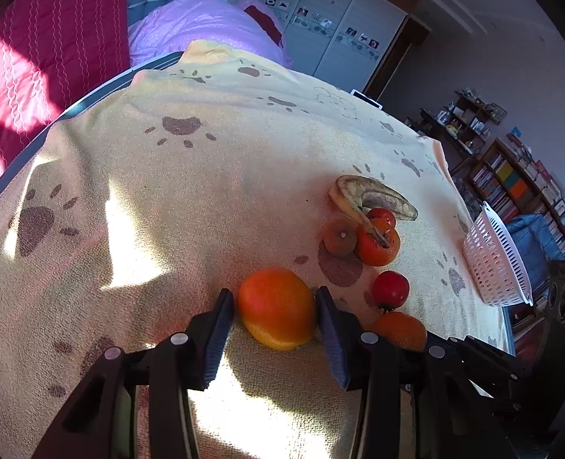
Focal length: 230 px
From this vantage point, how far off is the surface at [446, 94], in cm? About 245.6 centimetres
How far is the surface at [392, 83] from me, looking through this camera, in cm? About 411.0 centimetres
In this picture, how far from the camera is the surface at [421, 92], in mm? About 3062 millimetres
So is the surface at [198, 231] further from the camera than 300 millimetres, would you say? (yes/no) No
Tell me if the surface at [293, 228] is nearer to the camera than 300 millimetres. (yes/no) Yes
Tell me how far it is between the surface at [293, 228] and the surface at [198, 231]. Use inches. About 2.8 inches
